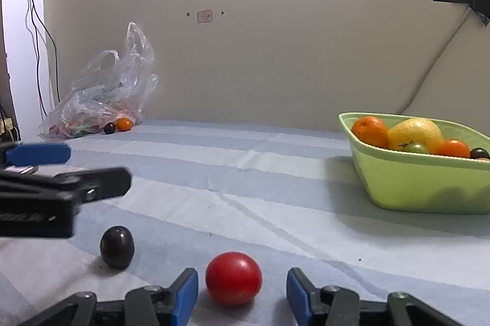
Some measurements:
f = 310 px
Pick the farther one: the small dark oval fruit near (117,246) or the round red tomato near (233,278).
The small dark oval fruit
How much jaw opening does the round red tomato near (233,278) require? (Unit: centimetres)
Roughly 2.7 centimetres
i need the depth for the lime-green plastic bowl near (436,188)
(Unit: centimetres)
Roughly 20.5 centimetres
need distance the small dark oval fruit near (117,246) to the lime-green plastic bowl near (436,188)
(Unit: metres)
Roughly 0.232 metres
